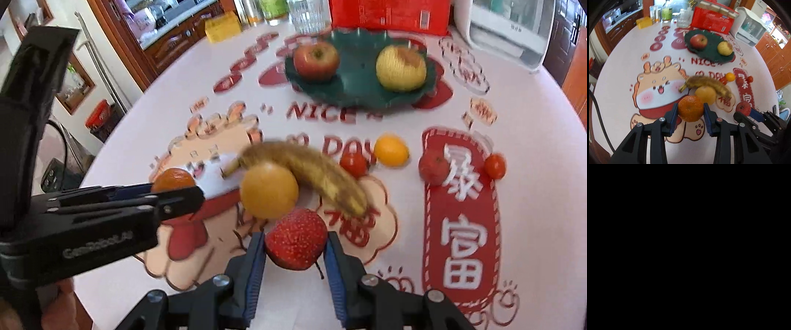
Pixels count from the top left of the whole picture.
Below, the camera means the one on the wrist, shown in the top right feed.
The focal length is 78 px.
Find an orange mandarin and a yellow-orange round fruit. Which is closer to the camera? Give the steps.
Orange mandarin: at (691, 108), depth ≈ 10.1 cm
Yellow-orange round fruit: at (705, 94), depth ≈ 17.5 cm
Compare the depths: 10.1 < 17.5
Closer to the camera: orange mandarin
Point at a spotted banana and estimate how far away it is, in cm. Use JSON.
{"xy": [707, 83], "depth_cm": 20.2}
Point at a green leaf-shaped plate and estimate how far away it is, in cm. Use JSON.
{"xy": [710, 53], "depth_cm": 29.4}
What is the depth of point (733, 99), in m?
0.230
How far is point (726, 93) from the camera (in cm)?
20.3
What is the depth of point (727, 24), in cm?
35.3
